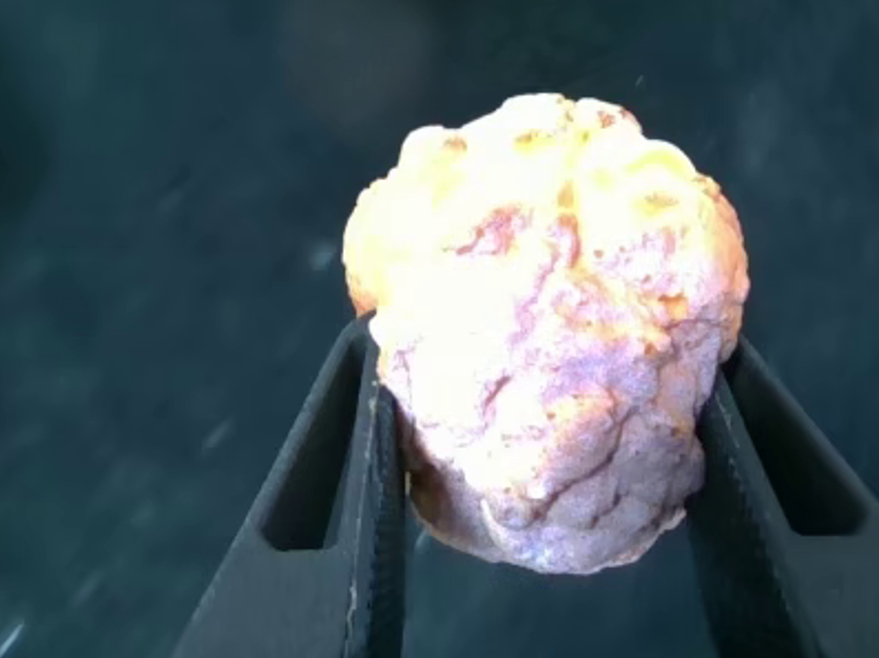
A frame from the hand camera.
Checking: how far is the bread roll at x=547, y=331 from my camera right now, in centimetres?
8.9cm, roughly.
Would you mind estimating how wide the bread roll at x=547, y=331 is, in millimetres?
52mm, roughly.
